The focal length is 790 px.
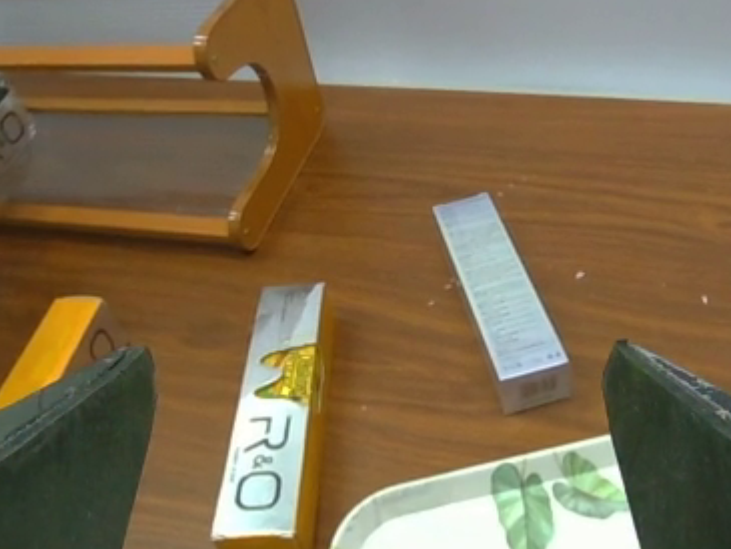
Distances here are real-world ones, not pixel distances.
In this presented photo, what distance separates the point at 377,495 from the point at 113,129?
516 millimetres

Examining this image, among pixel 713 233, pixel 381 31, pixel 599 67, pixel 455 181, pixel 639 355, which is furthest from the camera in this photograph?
pixel 381 31

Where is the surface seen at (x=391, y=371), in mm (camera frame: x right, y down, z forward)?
(18, 66, 536)

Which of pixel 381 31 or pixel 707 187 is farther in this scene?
pixel 381 31

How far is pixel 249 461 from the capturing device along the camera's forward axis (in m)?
0.460

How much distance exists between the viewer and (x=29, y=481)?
100mm

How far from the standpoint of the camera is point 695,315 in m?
0.517

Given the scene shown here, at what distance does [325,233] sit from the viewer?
649mm

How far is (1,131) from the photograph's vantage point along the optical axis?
68.9 centimetres

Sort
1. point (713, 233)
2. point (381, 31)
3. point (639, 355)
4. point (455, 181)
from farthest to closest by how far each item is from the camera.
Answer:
point (381, 31)
point (455, 181)
point (713, 233)
point (639, 355)

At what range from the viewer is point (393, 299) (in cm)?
58.2

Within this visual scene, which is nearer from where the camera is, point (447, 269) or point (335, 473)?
point (335, 473)

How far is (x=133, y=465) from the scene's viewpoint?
0.457 feet

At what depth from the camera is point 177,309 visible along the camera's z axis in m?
0.621

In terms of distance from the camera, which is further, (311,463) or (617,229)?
(617,229)

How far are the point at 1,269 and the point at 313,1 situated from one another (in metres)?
0.390

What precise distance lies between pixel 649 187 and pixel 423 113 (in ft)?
0.748

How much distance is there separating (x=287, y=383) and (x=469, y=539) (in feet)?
0.474

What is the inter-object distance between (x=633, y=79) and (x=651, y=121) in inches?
2.69

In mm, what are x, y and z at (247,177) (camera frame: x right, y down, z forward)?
(-104, -86, 698)

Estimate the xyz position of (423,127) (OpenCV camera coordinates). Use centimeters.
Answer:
(5.4, -13.5, 72.5)

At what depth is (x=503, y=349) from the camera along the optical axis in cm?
48.3

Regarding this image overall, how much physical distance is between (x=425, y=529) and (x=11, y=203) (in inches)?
19.37
